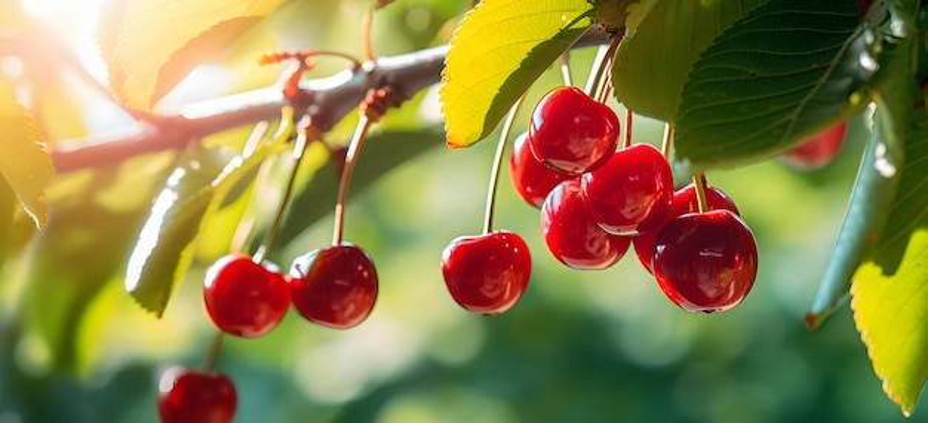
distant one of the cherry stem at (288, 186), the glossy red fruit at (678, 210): the cherry stem
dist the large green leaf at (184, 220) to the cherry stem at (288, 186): 4.8 cm
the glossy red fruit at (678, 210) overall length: 2.3 cm
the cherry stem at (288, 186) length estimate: 4.1 cm
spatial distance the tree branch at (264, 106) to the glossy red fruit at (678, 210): 16.2 cm
